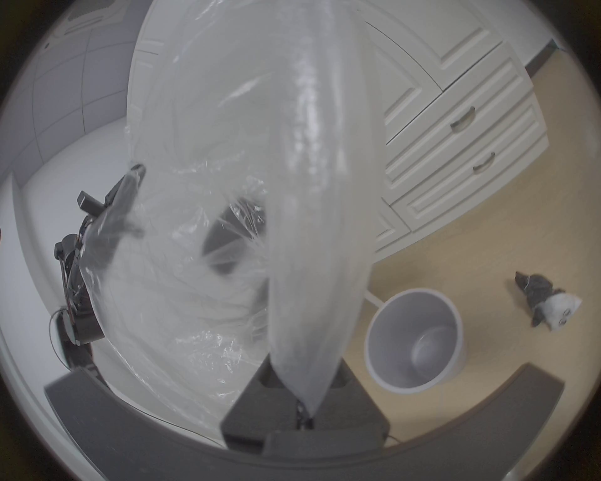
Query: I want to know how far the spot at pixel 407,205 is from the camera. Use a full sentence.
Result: The camera sees the spot at pixel 407,205 at a depth of 56.6 cm.
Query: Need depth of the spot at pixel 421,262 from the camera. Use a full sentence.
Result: The spot at pixel 421,262 is at a depth of 59.3 cm.
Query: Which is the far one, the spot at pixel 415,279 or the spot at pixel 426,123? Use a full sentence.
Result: In terms of distance to the camera, between the spot at pixel 415,279 and the spot at pixel 426,123 the larger belongs to the spot at pixel 415,279.
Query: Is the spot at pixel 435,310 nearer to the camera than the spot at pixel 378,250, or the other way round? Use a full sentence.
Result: The spot at pixel 378,250 and the spot at pixel 435,310 differ in depth, and the closer of them is the spot at pixel 435,310.
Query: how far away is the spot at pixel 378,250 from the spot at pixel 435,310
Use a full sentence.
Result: The actual distance between the spot at pixel 435,310 and the spot at pixel 378,250 is close to 48.4 cm.
